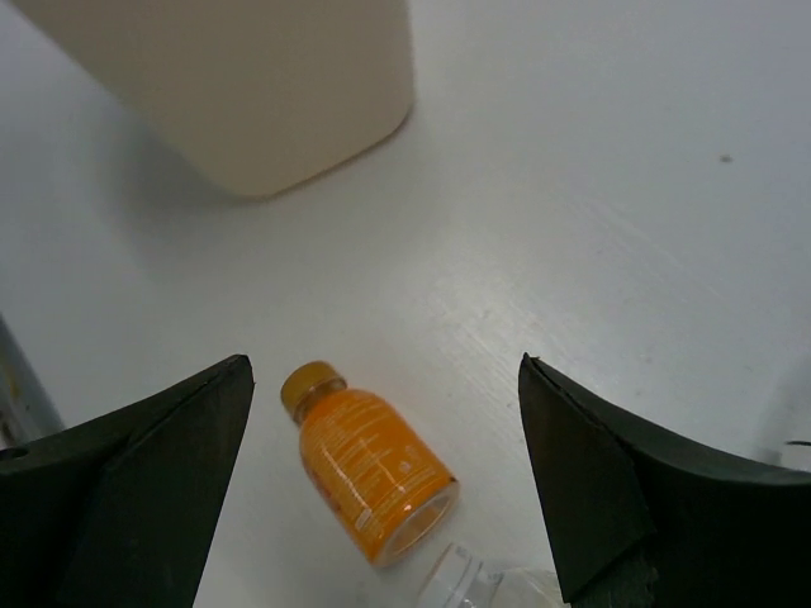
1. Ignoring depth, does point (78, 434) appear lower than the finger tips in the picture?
Yes.
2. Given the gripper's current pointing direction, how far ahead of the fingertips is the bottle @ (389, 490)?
Around 6 millimetres forward.
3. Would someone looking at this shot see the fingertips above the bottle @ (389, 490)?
Yes.
